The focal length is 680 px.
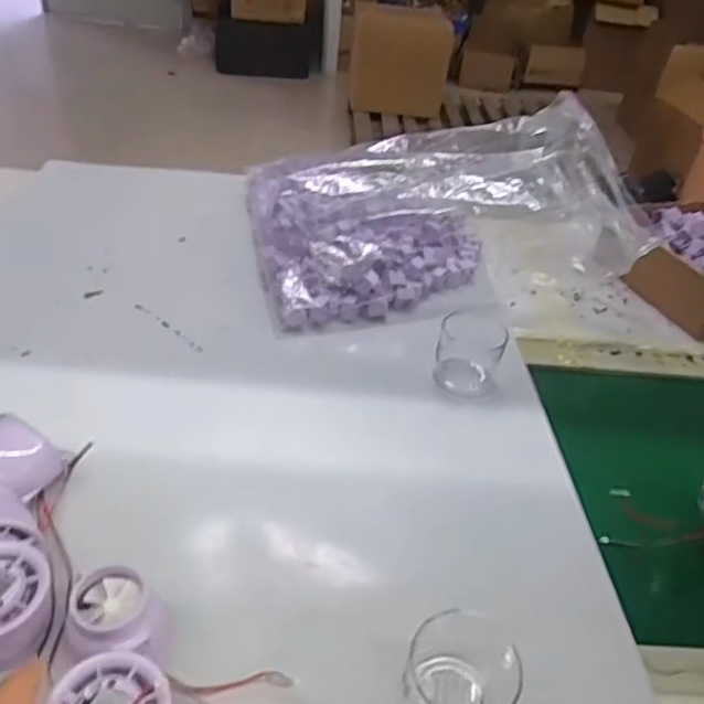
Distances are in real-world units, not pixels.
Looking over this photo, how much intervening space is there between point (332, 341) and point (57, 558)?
0.32 m

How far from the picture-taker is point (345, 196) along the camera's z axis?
0.77 meters

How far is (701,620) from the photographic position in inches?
21.82

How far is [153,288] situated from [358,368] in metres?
0.23

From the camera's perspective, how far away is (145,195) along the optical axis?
0.81 meters

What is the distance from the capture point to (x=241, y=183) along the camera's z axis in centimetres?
87.3

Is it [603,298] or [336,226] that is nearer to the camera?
[336,226]

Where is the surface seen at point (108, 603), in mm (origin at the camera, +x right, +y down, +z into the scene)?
(-133, 138, 371)

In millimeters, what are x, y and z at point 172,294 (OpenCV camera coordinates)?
(-182, -59, 687)

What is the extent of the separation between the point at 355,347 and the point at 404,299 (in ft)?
0.26

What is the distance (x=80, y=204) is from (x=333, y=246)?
311 mm

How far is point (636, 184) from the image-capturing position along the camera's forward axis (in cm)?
152.5

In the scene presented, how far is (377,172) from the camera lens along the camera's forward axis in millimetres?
789

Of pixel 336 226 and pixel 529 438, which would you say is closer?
pixel 529 438

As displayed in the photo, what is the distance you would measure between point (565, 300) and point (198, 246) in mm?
425

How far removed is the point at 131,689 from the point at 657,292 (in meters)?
0.70

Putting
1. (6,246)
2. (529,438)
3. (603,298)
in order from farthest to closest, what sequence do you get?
(603,298) → (6,246) → (529,438)

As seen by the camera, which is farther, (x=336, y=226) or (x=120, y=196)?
(x=120, y=196)

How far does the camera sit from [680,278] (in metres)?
0.76

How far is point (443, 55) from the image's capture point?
2.72m

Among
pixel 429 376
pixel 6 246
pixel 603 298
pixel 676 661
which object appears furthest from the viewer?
pixel 603 298

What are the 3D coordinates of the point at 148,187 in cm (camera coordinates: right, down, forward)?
(-24.9, -20.2, 82.9)

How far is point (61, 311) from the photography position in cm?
63.1
